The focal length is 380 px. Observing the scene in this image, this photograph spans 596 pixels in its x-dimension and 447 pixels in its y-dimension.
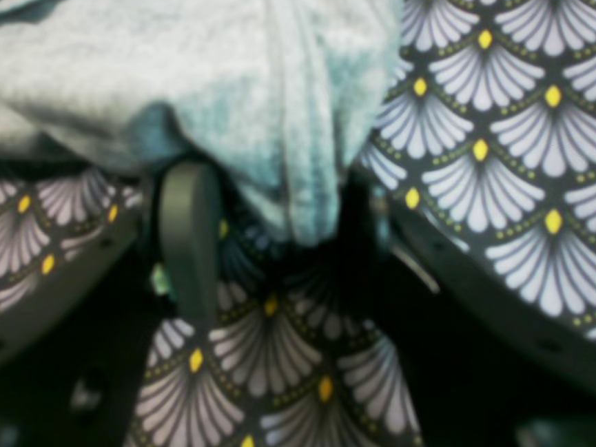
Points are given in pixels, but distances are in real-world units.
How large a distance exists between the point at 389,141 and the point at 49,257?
0.120 m

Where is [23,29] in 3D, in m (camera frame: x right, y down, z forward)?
(-0.098, -0.070, 0.127)

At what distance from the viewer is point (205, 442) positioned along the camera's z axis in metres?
0.107

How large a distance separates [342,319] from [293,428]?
3.3cm

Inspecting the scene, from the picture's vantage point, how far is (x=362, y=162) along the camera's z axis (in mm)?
123

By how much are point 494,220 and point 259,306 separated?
7.5 centimetres

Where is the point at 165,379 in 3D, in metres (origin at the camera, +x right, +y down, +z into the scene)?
(-0.040, 0.047, 0.112)

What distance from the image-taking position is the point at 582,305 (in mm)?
108

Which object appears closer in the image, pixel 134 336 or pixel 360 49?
pixel 134 336

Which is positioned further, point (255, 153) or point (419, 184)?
point (419, 184)

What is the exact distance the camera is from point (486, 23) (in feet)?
0.430

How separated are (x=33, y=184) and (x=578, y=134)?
18.2cm

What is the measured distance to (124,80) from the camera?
0.095 metres

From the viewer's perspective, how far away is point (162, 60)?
9.9 centimetres

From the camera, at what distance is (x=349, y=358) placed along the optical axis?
0.110 metres

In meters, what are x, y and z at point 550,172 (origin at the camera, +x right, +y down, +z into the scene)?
(0.075, -0.015, 0.117)

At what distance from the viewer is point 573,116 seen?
12.0 cm

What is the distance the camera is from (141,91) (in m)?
0.092

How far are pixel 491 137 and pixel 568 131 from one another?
0.073 feet

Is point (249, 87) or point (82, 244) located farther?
point (82, 244)

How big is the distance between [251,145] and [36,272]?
90mm
